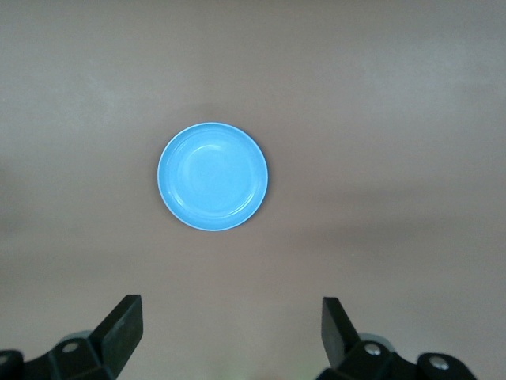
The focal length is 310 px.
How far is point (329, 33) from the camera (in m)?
0.540
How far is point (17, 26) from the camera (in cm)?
51.8
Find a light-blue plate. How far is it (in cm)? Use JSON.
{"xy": [213, 177], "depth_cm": 57.1}
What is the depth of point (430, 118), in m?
0.575
